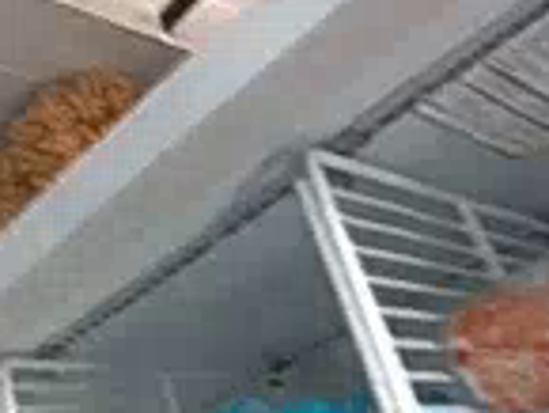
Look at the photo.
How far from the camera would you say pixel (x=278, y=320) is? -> Somewhere near 696 mm.
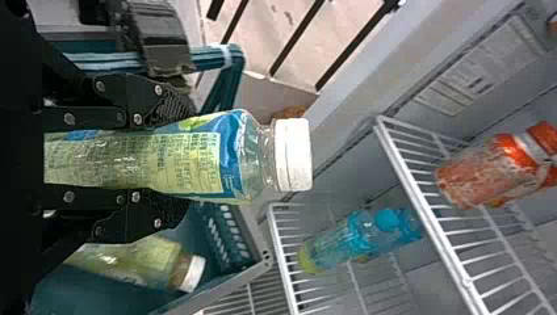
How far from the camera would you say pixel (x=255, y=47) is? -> Somewhere near 1431 mm.
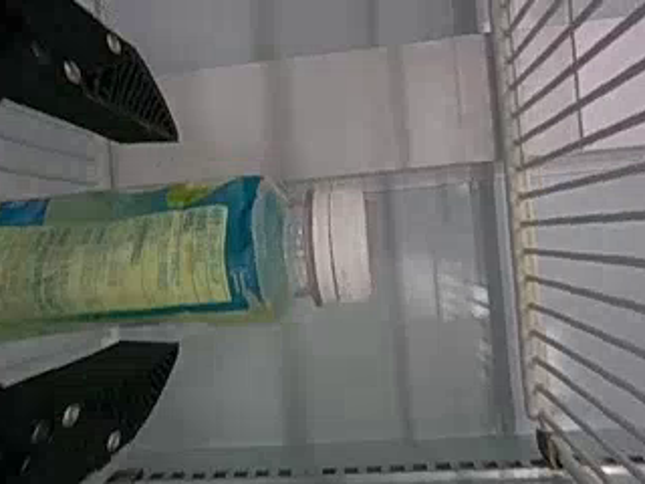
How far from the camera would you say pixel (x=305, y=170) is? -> Somewhere near 296 mm.
